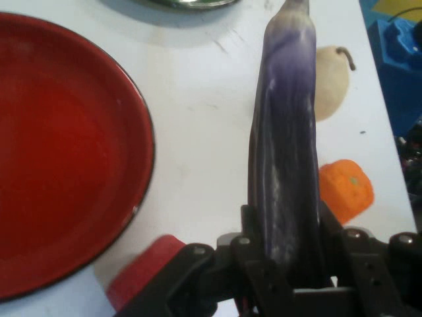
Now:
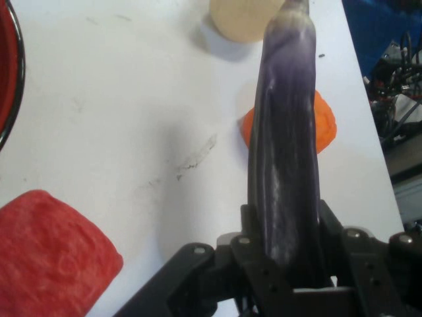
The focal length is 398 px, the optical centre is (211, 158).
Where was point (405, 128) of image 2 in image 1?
out of view
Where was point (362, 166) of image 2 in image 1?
[395, 225]
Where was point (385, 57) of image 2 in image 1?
[419, 122]
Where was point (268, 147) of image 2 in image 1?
moved
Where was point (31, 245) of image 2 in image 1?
hidden
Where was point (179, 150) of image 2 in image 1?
hidden
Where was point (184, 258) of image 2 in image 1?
on the gripper
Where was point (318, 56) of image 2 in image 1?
[359, 132]
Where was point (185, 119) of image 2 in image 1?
hidden
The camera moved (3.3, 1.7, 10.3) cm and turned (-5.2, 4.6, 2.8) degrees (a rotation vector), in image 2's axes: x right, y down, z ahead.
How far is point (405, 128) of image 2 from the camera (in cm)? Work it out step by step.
In image 1: out of view, so can't triangulate
Estimated depth ≈ 64.6 cm
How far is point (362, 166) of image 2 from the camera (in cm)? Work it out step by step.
In image 1: (395, 225)
Lens distortion: small
With the camera's turn undone = (395, 225) rotated by (5.2, -4.6, -2.8) degrees = (358, 179)
Disparity in y = 179 - 166 = 13 px
Pixels from centre = 179 - 158 = 21 px
Depth = (focal length · move down - pixels from centre · move ahead) / disparity = (398 · 1.7 - 21 · 10.3) / 13 = (676.6 - 216.3) / 13 = 460.3 / 13 = 35.4 cm
